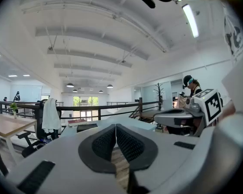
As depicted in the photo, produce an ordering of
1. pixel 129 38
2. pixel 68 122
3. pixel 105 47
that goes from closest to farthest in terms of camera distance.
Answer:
1. pixel 68 122
2. pixel 129 38
3. pixel 105 47

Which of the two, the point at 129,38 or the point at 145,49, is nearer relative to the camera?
the point at 129,38

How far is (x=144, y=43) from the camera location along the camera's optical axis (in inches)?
99.90

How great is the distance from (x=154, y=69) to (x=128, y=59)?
6.178ft

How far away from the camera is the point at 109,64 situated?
4.627 metres

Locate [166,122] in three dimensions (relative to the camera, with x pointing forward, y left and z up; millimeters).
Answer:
(151, -121, -67)

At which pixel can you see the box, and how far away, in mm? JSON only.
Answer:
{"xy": [87, 126], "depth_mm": 728}

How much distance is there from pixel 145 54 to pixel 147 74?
131.9 centimetres

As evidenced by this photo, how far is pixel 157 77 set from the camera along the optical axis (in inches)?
140.83

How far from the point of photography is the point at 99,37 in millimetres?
2039

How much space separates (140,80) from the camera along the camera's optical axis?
462.3cm

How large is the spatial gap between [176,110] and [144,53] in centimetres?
428.4

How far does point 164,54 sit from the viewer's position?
3.019 m

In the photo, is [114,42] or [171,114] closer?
[171,114]

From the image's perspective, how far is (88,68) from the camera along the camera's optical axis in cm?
457.7

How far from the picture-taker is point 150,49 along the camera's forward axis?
2.982m

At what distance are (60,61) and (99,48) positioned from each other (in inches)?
115.25

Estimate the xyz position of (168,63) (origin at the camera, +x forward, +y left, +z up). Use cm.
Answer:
(291.4, -261.1, 180.1)
